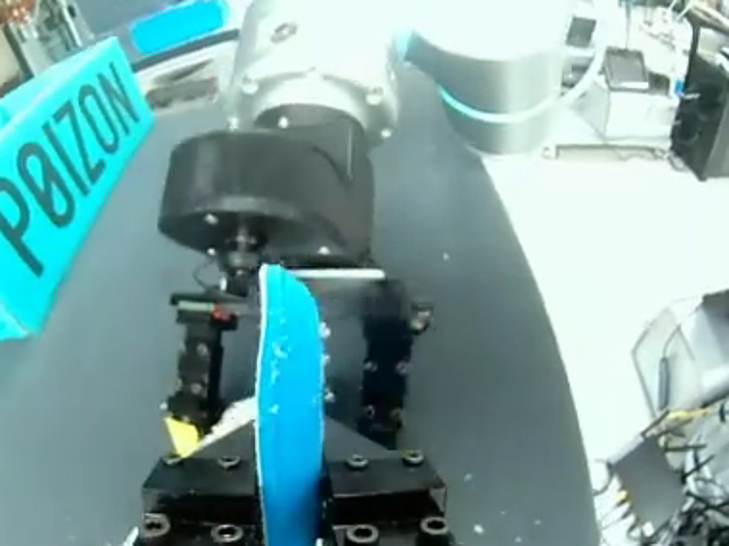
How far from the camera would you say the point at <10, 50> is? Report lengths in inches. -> 98.6
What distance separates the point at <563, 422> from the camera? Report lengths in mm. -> 198
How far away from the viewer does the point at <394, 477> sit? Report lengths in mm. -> 83
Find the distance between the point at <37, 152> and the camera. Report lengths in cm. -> 28.3
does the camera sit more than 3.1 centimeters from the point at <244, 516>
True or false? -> true
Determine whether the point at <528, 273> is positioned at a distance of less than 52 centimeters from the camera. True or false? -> true
